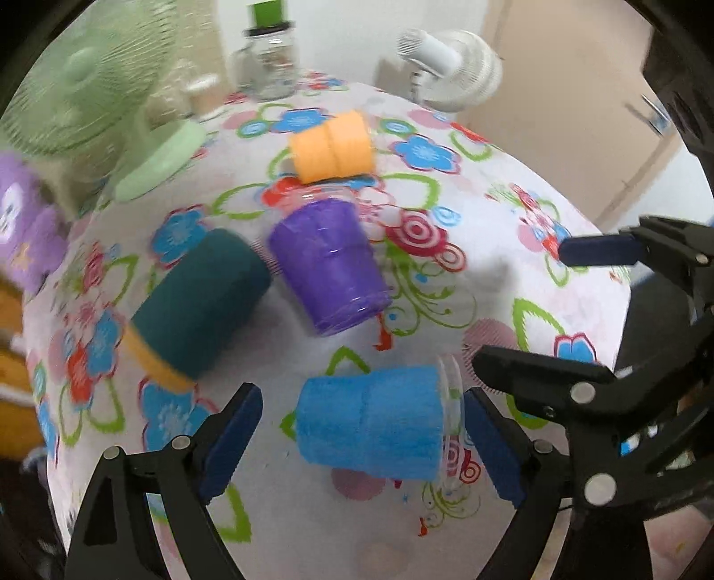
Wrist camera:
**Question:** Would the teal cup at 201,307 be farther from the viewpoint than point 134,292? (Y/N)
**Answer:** N.

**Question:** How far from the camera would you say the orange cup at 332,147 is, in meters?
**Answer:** 0.208 meters.

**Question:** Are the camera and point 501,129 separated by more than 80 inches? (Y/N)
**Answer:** N.

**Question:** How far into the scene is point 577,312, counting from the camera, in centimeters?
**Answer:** 21.5 centimeters.

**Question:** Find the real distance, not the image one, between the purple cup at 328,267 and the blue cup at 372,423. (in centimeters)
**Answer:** 8.7 centimeters.

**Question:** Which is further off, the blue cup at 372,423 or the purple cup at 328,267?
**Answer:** The purple cup.

